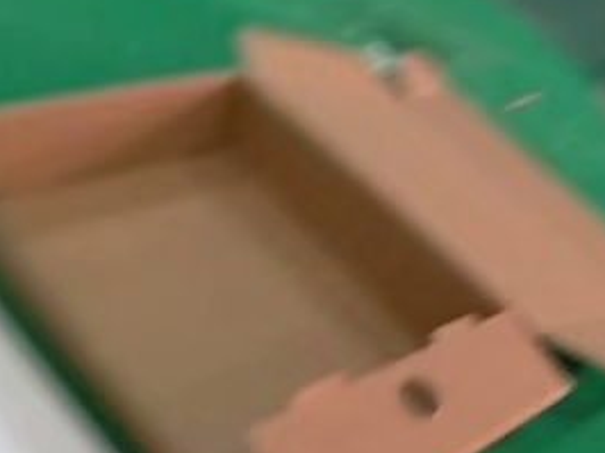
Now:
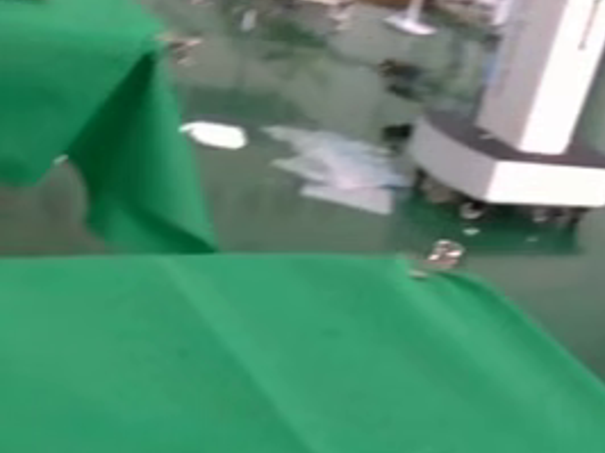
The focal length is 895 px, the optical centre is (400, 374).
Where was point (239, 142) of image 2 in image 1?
out of view
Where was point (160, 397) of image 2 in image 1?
out of view
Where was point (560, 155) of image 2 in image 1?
out of view
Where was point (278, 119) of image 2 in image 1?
out of view
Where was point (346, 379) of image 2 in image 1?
out of view
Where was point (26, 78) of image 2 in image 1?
out of view
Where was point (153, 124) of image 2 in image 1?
out of view
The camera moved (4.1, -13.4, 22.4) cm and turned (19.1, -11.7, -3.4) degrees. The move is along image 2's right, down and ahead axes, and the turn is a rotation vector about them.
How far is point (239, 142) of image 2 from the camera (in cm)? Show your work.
Match in image 1: out of view, so can't triangulate
Depth by eye ≈ 311.9 cm
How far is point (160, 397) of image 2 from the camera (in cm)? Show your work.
Match in image 1: out of view, so can't triangulate
Depth by eye ≈ 55.7 cm
